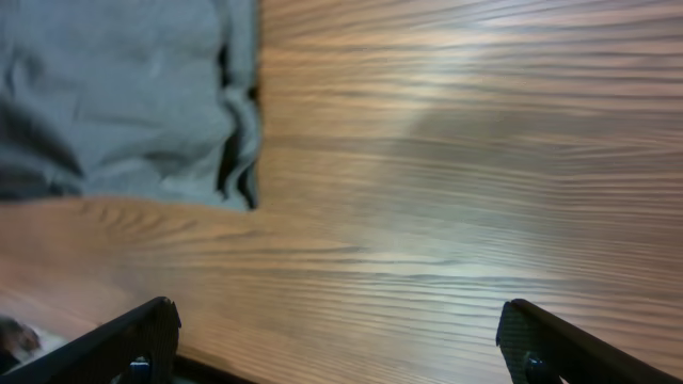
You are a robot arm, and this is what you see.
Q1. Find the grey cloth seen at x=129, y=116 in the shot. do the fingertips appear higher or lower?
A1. The fingertips are lower in the shot.

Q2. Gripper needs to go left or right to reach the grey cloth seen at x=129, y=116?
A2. Left, I think.

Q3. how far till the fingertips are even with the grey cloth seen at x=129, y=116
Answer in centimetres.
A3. I'd say 27.1 centimetres.

